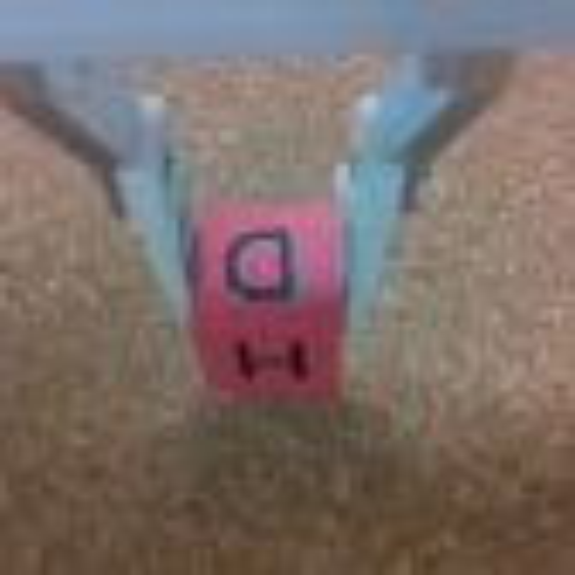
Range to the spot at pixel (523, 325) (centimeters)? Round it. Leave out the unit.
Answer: 23
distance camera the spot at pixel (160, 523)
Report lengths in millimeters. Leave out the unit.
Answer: 202
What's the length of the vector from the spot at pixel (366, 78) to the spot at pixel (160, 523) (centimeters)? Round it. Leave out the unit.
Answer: 19
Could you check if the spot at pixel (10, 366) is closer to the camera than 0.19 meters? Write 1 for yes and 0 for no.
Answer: 0
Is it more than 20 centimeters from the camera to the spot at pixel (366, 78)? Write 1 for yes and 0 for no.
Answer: 1
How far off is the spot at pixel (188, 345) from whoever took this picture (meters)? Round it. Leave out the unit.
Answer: 0.23
